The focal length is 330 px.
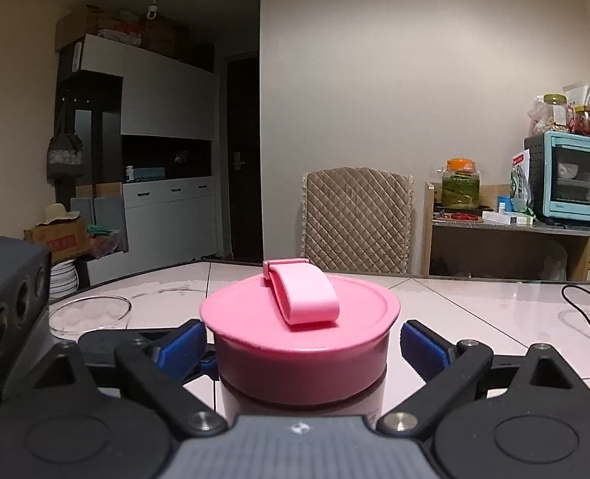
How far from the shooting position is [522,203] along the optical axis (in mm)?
945

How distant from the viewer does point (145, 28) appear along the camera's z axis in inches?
78.61

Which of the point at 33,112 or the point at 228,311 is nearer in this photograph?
the point at 228,311

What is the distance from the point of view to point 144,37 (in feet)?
6.606

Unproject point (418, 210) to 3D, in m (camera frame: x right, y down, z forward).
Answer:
(0.489, -0.116, 1.267)

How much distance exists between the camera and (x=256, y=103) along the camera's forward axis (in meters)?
2.955

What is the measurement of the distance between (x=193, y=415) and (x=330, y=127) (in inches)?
54.79

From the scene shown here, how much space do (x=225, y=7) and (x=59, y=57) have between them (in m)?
1.336

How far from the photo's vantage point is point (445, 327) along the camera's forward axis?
1.291 feet

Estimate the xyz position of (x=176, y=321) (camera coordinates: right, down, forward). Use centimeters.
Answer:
(-16.3, 11.2, 43.0)

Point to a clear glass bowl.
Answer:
[89,310]

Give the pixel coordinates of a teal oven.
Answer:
[588,180]

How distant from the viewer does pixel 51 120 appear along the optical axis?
1730mm

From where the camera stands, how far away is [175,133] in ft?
8.382

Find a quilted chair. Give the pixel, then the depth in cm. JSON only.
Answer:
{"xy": [357, 221], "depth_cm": 121.9}

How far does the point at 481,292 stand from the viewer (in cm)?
49.5

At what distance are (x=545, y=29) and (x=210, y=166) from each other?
291.5 centimetres

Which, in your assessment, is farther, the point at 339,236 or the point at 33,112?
the point at 33,112

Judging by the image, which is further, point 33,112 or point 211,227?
point 211,227

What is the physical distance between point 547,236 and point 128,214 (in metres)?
2.391
